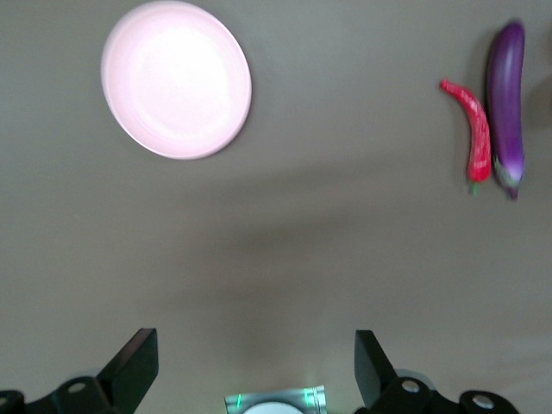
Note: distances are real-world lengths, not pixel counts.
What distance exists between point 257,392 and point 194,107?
20.94 inches

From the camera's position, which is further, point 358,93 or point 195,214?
point 195,214

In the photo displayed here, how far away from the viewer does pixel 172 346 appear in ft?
1.994

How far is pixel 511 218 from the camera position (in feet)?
1.758

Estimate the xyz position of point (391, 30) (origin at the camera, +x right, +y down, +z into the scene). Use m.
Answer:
(0.153, -0.246, 0.452)

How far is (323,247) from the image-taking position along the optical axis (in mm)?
549

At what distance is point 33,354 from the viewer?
613 millimetres

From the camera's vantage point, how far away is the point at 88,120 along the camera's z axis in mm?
487

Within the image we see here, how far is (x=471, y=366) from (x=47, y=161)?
2.671 ft

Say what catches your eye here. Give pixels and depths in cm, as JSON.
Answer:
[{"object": "chili", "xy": [473, 131], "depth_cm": 48.0}, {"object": "pink plate", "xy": [177, 79], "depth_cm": 46.5}, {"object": "eggplant", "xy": [506, 98], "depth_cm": 45.2}]

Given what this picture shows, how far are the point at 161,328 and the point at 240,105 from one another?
0.411m

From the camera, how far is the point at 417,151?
50.3cm

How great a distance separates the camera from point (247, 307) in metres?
0.583

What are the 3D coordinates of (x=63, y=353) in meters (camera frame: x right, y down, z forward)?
(-0.399, 0.264, 0.613)

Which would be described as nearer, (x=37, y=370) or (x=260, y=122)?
(x=260, y=122)

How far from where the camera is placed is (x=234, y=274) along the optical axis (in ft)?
1.850

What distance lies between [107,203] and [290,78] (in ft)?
1.120
